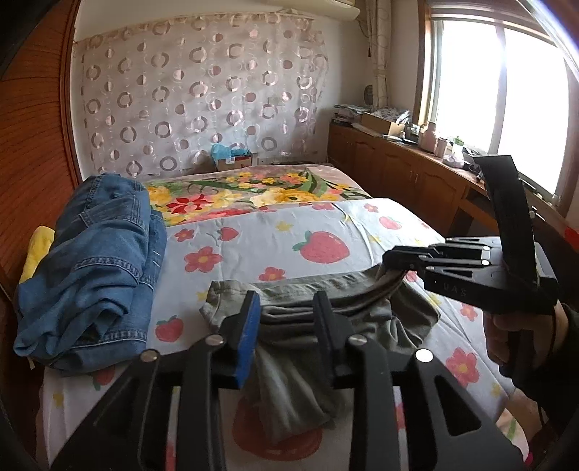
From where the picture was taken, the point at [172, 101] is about 54 inches away.
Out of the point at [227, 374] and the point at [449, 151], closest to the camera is the point at [227, 374].
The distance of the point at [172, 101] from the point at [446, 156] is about 82 inches.
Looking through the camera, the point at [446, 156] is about 44 inches away.
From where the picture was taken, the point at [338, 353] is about 3 inches away.
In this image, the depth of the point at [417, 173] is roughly 50 inches.
